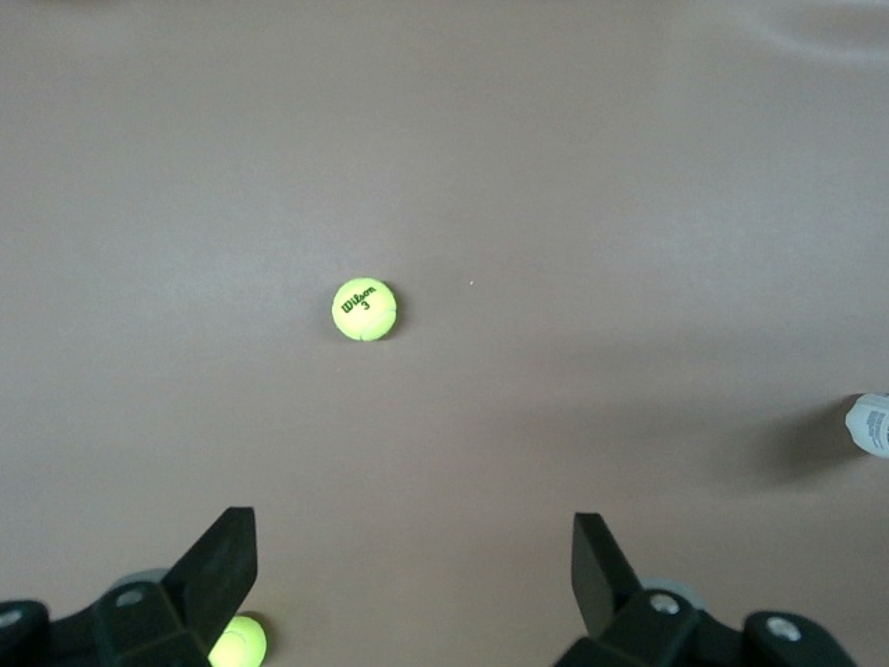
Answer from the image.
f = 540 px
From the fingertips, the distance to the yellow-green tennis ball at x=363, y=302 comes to 416mm.
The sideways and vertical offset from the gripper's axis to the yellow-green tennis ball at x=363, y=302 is 79mm left and 66mm up.
